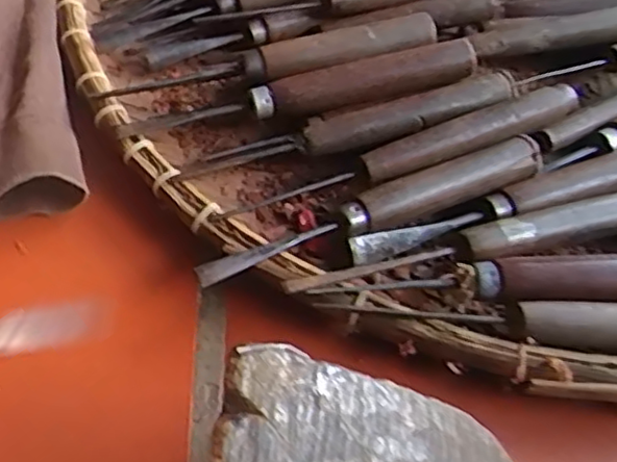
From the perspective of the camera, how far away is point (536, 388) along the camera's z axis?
0.887 ft

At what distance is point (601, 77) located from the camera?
0.413 metres

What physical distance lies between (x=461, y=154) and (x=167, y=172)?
136mm

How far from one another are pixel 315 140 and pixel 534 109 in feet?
0.355

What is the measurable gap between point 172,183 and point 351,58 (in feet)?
0.371

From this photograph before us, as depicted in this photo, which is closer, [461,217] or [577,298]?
[577,298]

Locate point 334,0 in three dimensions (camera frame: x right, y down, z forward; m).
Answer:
(0.014, -0.129, 0.393)

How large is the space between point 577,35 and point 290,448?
30.1 cm

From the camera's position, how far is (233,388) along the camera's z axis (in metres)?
0.197

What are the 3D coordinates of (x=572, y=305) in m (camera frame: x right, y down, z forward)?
(0.104, 0.029, 0.281)

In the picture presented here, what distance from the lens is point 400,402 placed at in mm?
221

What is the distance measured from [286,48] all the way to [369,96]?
0.049 m

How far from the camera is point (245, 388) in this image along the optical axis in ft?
0.646

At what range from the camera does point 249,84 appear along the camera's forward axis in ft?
1.151

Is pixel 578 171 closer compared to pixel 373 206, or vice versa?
pixel 373 206

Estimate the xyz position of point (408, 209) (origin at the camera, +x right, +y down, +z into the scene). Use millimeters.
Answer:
(43, -9, 310)

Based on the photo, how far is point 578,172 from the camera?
0.343 metres

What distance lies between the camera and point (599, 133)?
36.7cm

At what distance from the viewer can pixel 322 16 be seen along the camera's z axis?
39.7 centimetres

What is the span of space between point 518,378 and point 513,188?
0.095 meters

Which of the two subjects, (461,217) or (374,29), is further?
(374,29)

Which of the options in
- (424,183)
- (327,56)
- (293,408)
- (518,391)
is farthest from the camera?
(327,56)

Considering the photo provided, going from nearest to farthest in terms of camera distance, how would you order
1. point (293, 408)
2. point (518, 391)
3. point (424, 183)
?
point (293, 408), point (518, 391), point (424, 183)
